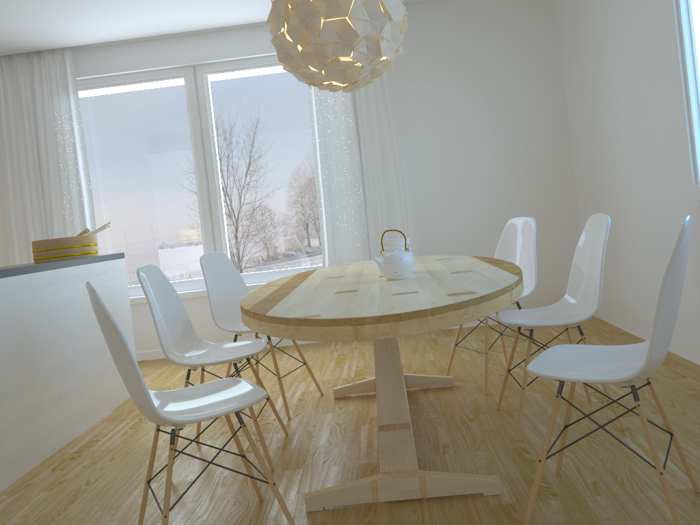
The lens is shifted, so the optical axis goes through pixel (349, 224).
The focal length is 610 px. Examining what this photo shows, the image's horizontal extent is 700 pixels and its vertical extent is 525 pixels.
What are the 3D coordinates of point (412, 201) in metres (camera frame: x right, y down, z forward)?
(0.52, -0.19, 5.05)

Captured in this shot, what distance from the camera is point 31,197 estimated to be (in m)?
5.13

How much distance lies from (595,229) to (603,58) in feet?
6.20

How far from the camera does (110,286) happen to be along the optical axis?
3.87 meters

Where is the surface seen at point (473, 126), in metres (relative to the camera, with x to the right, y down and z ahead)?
(1.02, -0.81, 5.02)

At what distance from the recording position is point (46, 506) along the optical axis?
7.90ft

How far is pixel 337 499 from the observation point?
2104 millimetres

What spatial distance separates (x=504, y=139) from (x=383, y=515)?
11.9 ft

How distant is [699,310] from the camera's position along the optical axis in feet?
10.5

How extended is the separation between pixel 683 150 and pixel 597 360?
1.67 metres

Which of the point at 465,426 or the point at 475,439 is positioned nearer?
the point at 475,439

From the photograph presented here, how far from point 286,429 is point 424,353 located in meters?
1.54

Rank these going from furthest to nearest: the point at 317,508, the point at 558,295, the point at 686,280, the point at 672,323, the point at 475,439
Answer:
the point at 558,295
the point at 686,280
the point at 475,439
the point at 317,508
the point at 672,323

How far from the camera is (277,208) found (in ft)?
17.1

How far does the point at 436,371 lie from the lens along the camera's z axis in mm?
3759

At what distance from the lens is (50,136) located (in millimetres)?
5115

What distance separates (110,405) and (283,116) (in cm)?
267

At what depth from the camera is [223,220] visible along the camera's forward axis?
521cm

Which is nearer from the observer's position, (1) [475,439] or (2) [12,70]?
(1) [475,439]

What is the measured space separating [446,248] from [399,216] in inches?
18.8

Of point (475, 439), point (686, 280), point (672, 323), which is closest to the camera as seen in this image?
point (672, 323)

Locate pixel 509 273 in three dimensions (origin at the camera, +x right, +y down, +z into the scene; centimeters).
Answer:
(60, 19, 229)

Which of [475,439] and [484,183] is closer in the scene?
[475,439]
